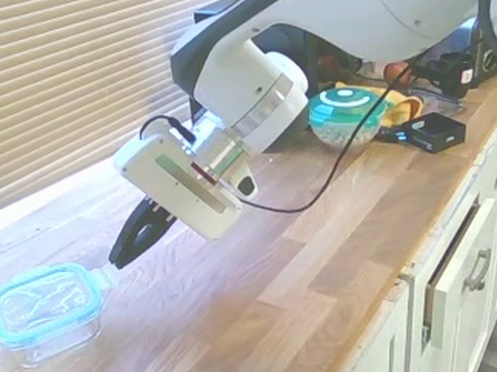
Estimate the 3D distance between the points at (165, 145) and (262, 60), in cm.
16.4
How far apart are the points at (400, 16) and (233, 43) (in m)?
0.203
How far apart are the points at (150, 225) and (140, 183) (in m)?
0.069
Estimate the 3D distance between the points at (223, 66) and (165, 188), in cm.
19.5
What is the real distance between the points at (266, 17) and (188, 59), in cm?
11.4
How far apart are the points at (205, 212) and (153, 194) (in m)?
0.087
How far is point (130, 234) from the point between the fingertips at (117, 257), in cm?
4.0
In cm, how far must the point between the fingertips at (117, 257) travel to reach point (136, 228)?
5.2
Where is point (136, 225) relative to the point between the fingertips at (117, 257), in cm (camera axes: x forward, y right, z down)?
-1.4, 2.8, -4.4
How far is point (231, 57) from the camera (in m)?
0.684
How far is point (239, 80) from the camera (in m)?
0.689
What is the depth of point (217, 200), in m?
0.846
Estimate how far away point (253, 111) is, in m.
0.698
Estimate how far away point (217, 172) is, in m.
0.791
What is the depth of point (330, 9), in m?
0.562
